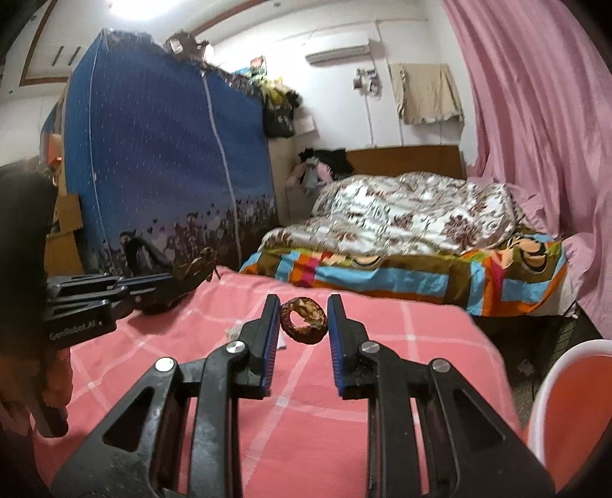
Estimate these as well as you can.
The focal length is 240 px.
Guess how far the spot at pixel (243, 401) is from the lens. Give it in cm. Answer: 16.3 cm
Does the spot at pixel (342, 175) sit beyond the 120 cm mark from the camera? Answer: yes
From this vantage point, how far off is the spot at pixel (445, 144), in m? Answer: 2.074 m
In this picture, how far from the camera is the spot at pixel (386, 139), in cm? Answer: 233.0 cm
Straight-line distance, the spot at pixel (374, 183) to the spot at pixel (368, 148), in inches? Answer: 47.9 in
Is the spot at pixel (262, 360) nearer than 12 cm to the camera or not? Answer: yes
